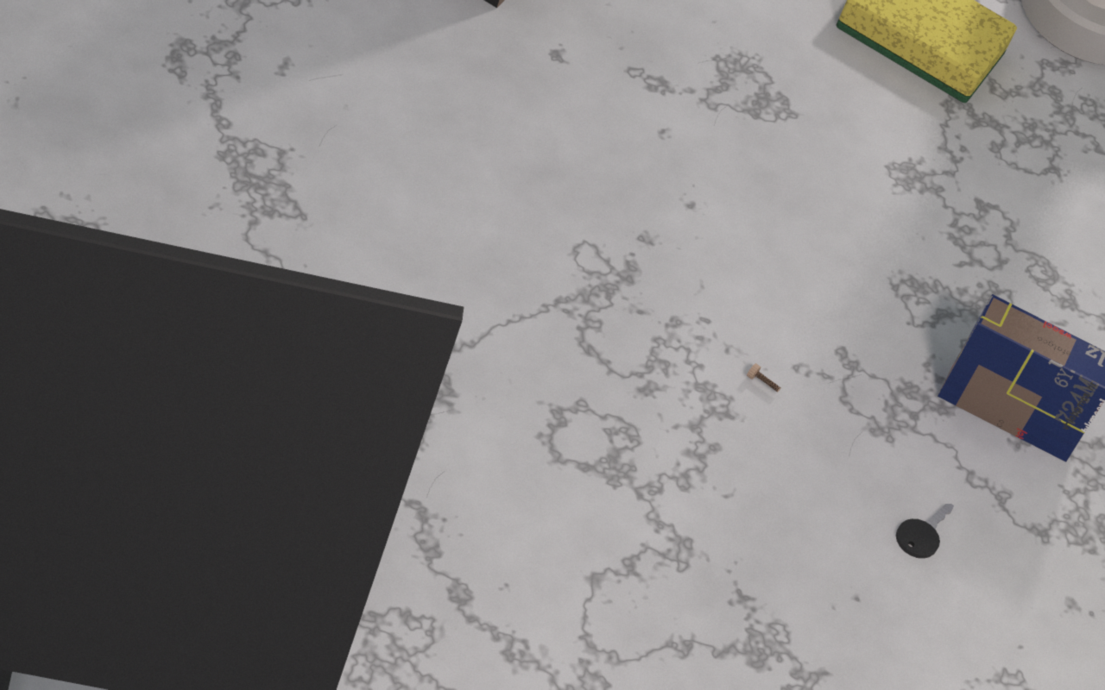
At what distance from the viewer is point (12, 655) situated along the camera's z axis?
1.44 meters

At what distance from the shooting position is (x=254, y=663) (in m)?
1.43

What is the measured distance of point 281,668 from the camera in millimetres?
1435

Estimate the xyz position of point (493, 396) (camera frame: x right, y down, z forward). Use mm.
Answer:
(-35, 30, 1739)

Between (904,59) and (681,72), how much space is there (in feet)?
0.53

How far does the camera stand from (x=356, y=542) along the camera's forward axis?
135.1 cm

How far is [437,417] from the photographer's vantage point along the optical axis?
5.639ft

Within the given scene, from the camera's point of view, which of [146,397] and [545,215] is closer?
[146,397]

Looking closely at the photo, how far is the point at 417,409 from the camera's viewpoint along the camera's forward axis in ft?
4.18

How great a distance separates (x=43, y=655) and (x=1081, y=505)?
0.67 metres

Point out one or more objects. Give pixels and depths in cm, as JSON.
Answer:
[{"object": "box", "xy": [1028, 378], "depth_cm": 177.9}, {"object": "key", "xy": [921, 534], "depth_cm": 174.7}]

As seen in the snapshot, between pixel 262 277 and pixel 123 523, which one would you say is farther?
pixel 123 523

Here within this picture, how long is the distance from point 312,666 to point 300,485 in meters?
0.14

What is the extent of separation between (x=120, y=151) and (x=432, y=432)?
26.7 centimetres

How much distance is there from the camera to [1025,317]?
5.836ft

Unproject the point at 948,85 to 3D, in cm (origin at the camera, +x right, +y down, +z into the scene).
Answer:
(26.8, -17.5, 199.3)

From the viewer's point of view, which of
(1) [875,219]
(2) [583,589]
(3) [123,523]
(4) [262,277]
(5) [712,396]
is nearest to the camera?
(4) [262,277]

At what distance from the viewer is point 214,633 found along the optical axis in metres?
1.42
